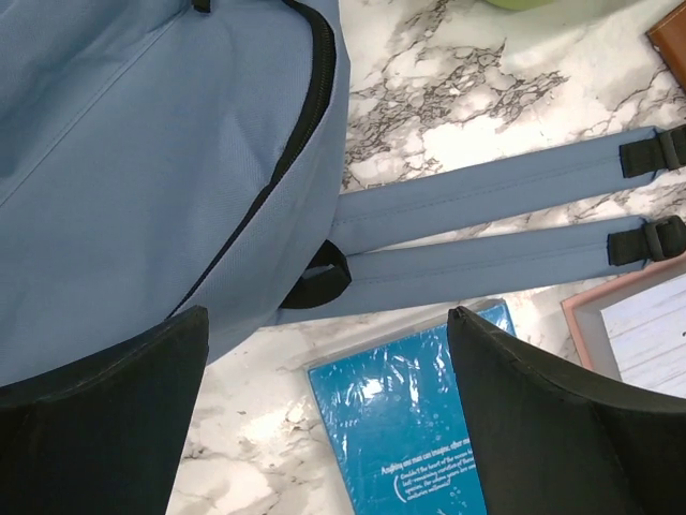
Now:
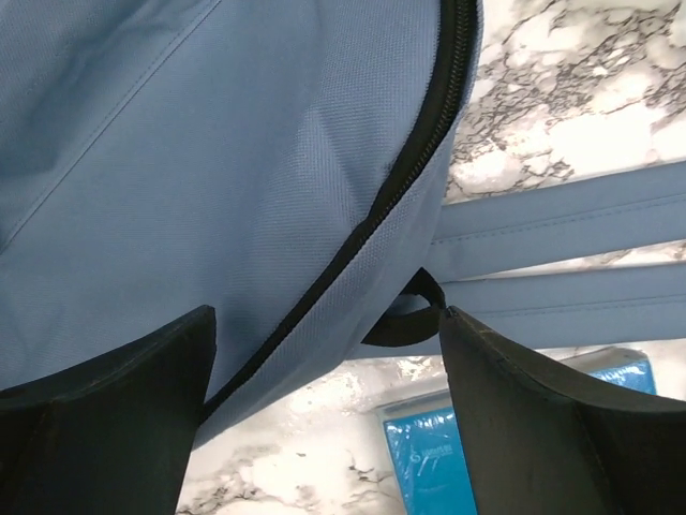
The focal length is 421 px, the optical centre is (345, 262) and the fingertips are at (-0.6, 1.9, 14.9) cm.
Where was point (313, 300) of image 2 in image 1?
[232, 240]
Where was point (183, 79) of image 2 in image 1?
[129, 98]
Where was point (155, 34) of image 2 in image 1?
[104, 64]
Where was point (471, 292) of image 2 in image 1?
[371, 261]
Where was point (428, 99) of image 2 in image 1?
[307, 100]
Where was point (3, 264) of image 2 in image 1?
out of view
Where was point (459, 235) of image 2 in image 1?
[357, 216]
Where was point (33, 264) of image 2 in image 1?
out of view
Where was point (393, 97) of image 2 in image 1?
[284, 101]
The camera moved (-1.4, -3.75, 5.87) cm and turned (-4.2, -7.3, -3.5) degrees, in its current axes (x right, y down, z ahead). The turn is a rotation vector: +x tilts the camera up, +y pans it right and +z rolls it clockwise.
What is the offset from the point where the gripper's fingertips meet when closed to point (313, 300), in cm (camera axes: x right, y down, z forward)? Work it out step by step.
Same point in image 1: (232, 240)
Lens distortion: small
Without the rotation = (232, 240) rotated by (4.2, 7.3, 3.5) degrees = (290, 205)
Disparity in y = 205 - 300 = -95 px
Pixels from centre = 205 - 262 = -57 px
Depth = (focal length * move down - pixels from centre * move ahead) / disparity = (421 * (-3.75) - (-57) * 5.87) / (-95) = (-1578.75 - (-334.59)) / (-95) = -1244.16 / (-95) = 13.1 cm
Right of the camera = (x - centre x) * depth / focal length = (313 - 345) * 13.1 / 421 = -1.0 cm
Down from the camera = (y - centre y) * depth / focal length = (300 - 262) * 13.1 / 421 = 1.2 cm
From the fingertips = (right, down, depth) - fingertips = (-1.0, 1.2, 13.1) - (-0.6, 1.9, 14.9) = (-0.4, -0.7, -1.8) cm
Would closing now pinch that exact spot? no
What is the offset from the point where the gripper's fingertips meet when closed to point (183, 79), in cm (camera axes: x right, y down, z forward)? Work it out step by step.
Same point in image 1: (129, 98)
Lens distortion: small
Without the rotation = (129, 98) rotated by (4.2, 7.3, 3.5) degrees = (198, 60)
Disparity in y = 60 - 79 = -19 px
Pixels from centre = 60 - 262 = -202 px
Depth = (focal length * move down - pixels from centre * move ahead) / disparity = (421 * (-3.75) - (-202) * 5.87) / (-19) = (-1578.75 - (-1185.74)) / (-19) = -393.01 / (-19) = 20.7 cm
Right of the camera = (x - centre x) * depth / focal length = (183 - 345) * 20.7 / 421 = -8.0 cm
Down from the camera = (y - centre y) * depth / focal length = (79 - 262) * 20.7 / 421 = -9.0 cm
From the fingertips = (right, down, depth) - fingertips = (-8.0, -9.0, 20.7) - (-0.6, 1.9, 14.9) = (-7.4, -10.9, 5.8) cm
Would closing now pinch that exact spot? no
